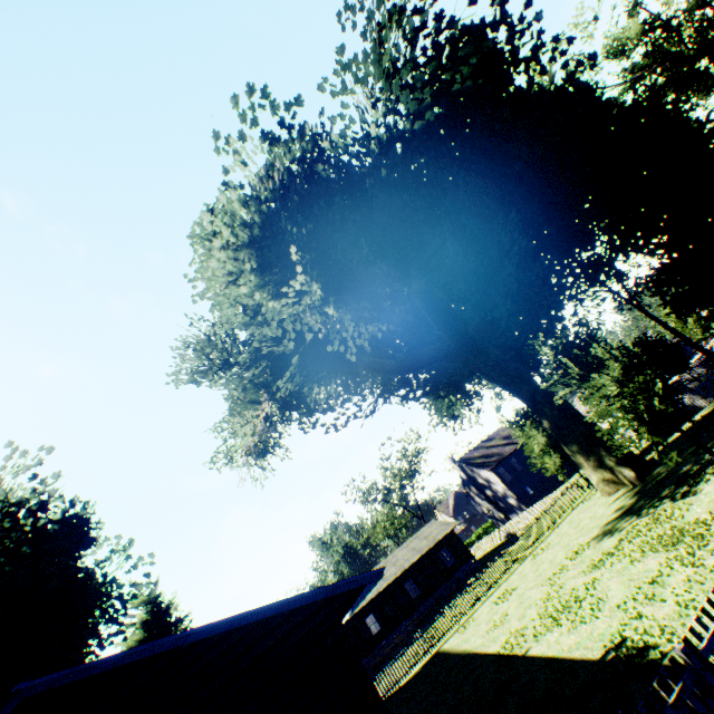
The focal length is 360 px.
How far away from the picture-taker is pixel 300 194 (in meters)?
23.8

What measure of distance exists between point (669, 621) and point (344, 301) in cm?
1595

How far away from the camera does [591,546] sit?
16.7 m

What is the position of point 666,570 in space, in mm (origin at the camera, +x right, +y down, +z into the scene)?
(8570, 5914, 9883)

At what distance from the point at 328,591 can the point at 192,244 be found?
58.7 feet

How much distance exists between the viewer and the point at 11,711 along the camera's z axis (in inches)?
241

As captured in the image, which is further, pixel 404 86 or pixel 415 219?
pixel 415 219

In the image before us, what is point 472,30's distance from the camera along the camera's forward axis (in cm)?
1394

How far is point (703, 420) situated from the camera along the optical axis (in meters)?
21.0

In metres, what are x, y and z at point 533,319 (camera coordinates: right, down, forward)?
(10.55, -2.23, 21.30)

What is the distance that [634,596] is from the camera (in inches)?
394

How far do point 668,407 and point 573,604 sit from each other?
7.53 metres

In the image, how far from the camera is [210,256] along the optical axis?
65.7 ft

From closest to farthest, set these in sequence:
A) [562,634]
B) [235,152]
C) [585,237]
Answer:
[562,634] → [585,237] → [235,152]

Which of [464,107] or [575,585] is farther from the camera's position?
[464,107]

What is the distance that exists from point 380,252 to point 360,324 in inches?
269

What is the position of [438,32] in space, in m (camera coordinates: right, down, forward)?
(3.08, -12.16, 13.39)

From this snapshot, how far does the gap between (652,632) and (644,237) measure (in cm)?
2423

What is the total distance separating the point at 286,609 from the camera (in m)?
7.22

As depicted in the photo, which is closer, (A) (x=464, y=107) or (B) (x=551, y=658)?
(B) (x=551, y=658)

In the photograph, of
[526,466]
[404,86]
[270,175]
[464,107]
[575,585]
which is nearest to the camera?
[575,585]

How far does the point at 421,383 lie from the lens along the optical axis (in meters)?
33.4

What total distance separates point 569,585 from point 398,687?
13.2 meters
